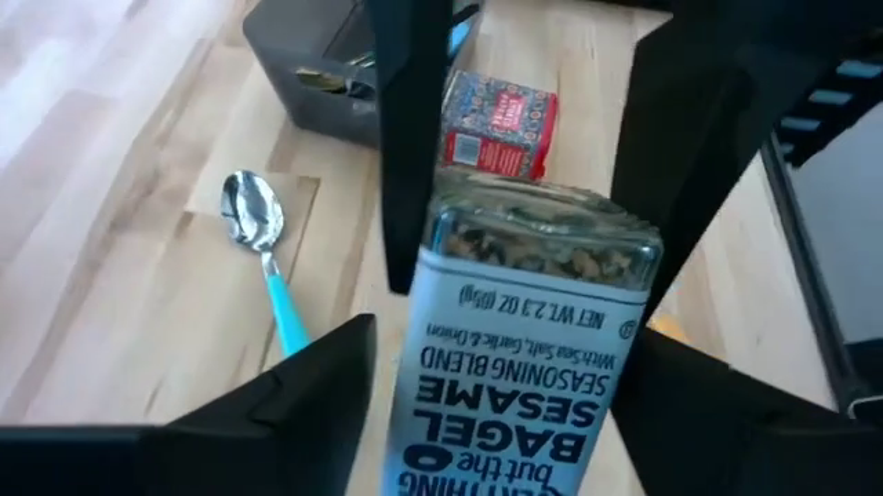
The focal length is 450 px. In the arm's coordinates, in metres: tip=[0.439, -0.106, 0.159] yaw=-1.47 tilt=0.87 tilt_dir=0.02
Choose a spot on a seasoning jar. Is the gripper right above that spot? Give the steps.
Seasoning jar: pixel (518, 352)
Where the gripper would land: (486, 329)
Error right in the image: about 0.000 m
Error up in the image: about -0.015 m
Image right, in the arm's axes = (cos(yaw), sin(yaw)) = (cos(-1.47), sin(-1.47)) = (0.101, -0.995)
Image up, in the arm's axes = (-sin(yaw), cos(yaw)) = (0.995, 0.101)
Move = error right * image right + error up * image up = 0.000 * (0.101, -0.995) + (-0.015) * (0.995, 0.101) = (-0.015, -0.002) m
New position = tip + move = (0.439, -0.106) + (-0.015, -0.002) = (0.424, -0.108) m
Distance to move = sqrt((-0.015)^2 + (-0.002)^2) = 0.015 m
Lined up (within 0.02 m)? 0.015 < 0.02, so yes
